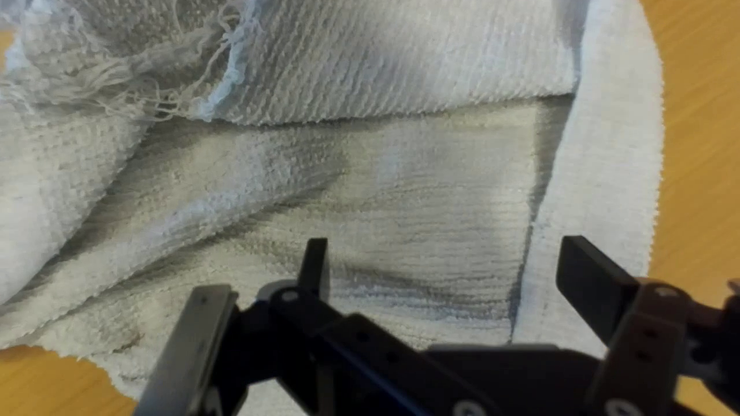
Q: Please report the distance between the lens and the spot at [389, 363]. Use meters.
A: Roughly 0.08 m.
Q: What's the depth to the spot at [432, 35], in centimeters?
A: Estimated at 19 cm.
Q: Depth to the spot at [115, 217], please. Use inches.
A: It's roughly 8 in from the lens.
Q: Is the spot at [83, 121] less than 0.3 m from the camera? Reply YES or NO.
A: YES.
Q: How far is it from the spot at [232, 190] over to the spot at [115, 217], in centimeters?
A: Roughly 6 cm.
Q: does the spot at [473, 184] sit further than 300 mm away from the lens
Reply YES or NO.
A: NO.
